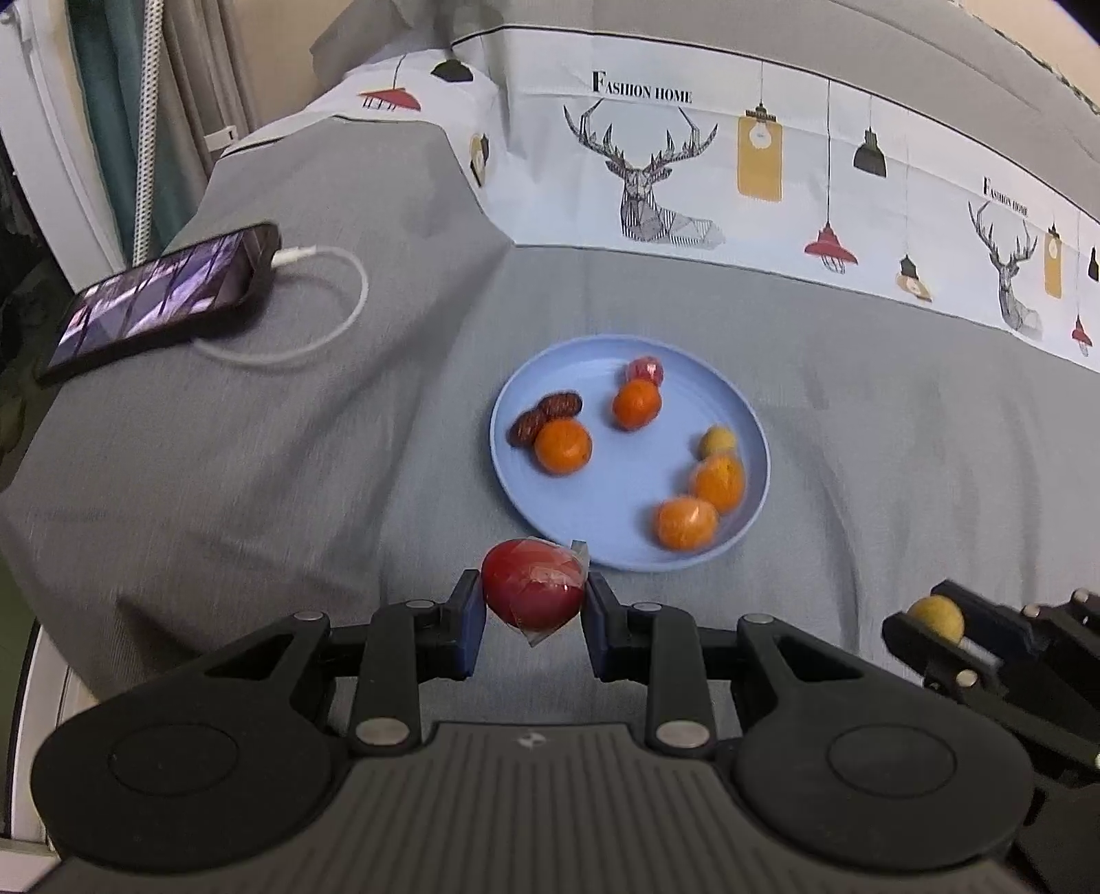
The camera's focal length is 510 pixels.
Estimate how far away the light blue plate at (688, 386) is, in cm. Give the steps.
Real span ≈ 19.9 cm
Opposite edges: (504, 385), (755, 519)
Apparent span = √((755 - 504)² + (519 - 385)²) = 285 px
Depth = focal length · real span / apparent span = 510 · 19.9 / 285 = 35.6 cm
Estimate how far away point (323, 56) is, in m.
0.518
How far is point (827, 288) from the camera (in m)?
0.511
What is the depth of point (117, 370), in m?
0.186
